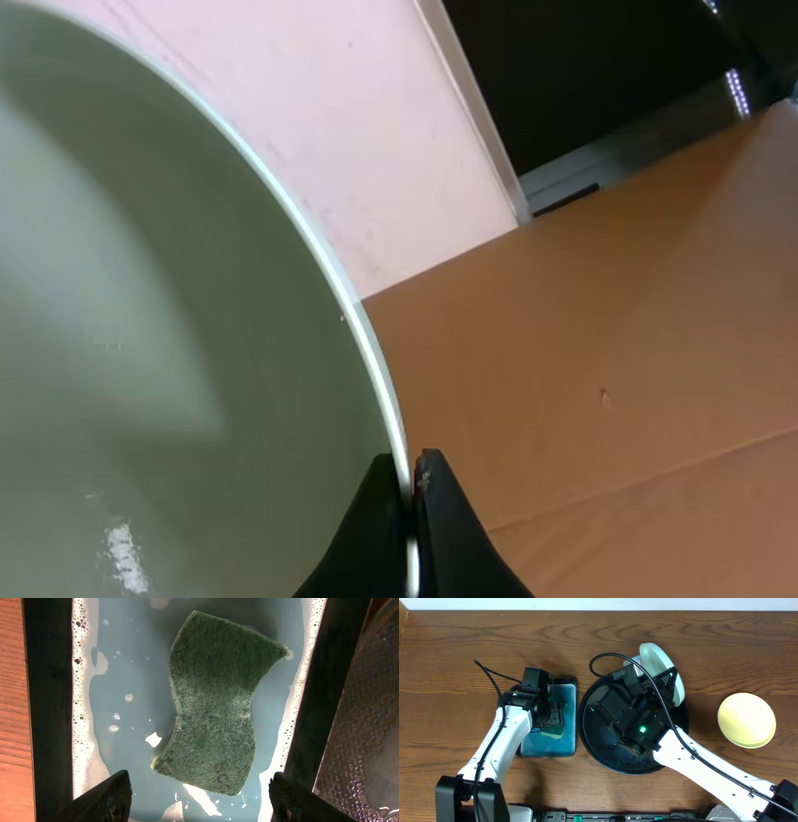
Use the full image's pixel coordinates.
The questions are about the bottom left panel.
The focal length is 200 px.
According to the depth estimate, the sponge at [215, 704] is 13.6 cm from the camera.
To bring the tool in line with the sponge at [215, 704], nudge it right.
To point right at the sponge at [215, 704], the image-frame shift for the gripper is up.
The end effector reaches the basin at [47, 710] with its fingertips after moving 9.7 cm to the left, 1.6 cm up and 4.4 cm forward.
